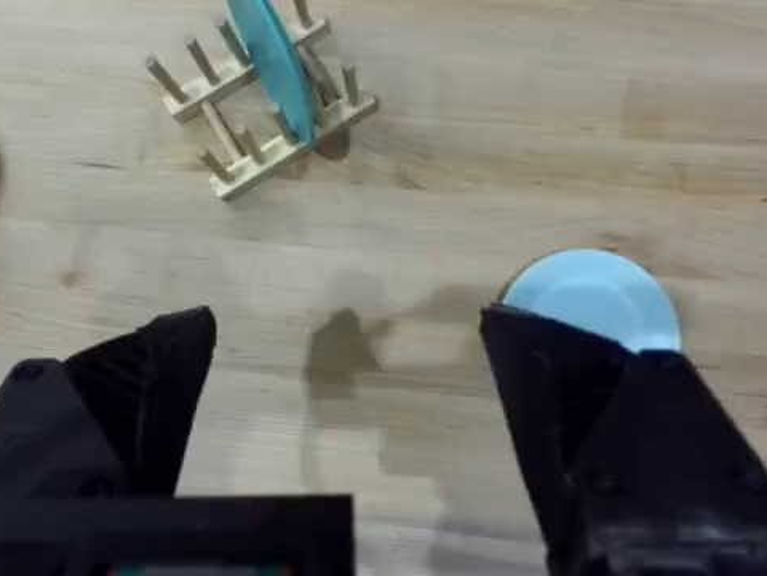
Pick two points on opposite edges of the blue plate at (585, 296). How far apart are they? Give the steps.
Real size: about 10.0 cm
Edges: (527, 267), (678, 322)
Size in the image = sqrt((678 - 527)^2 + (322 - 267)^2) = 161 px
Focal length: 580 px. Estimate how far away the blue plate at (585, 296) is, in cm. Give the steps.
Distance from the camera = focal length * real size / size in the image = 580 * 10.0 / 161 = 36.0 cm
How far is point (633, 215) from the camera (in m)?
0.39
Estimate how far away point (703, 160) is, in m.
0.39
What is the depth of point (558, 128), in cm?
40.0
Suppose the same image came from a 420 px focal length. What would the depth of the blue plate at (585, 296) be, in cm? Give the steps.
Distance from the camera = focal length * real size / size in the image = 420 * 10.0 / 161 = 26.1 cm
